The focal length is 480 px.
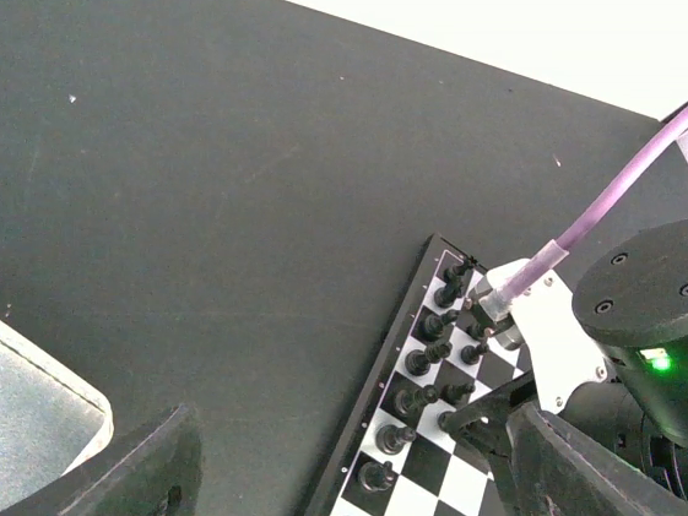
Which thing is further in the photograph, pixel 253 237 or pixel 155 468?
pixel 253 237

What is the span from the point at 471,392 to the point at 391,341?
7.3 centimetres

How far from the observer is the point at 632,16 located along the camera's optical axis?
0.625 meters

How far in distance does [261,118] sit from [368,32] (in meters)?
0.213

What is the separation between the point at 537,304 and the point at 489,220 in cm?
25.4

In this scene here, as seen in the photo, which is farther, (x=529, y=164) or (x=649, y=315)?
(x=529, y=164)

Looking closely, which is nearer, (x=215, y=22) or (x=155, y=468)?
(x=155, y=468)

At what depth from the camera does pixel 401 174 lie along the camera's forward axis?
18.31 inches

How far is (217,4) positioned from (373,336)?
362 millimetres

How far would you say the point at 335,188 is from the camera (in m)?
0.425

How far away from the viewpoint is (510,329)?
0.245 metres

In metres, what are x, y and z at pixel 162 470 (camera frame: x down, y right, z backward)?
(0.035, -0.030, -0.078)

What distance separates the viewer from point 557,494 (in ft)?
0.246

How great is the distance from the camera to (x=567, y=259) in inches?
19.96

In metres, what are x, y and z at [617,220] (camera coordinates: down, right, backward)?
(-0.047, 0.339, -0.583)

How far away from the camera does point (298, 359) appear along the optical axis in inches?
13.27

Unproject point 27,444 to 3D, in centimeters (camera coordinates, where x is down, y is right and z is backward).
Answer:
(9.9, -16.9, -25.6)

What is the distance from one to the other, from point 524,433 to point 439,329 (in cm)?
27.5

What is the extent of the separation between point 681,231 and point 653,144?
60 mm

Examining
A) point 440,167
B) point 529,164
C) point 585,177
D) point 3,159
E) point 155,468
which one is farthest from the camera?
point 585,177

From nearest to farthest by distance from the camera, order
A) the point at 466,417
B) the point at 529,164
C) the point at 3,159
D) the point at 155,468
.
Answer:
1. the point at 155,468
2. the point at 466,417
3. the point at 3,159
4. the point at 529,164

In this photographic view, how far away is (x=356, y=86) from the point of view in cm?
50.3

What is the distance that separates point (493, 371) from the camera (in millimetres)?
377
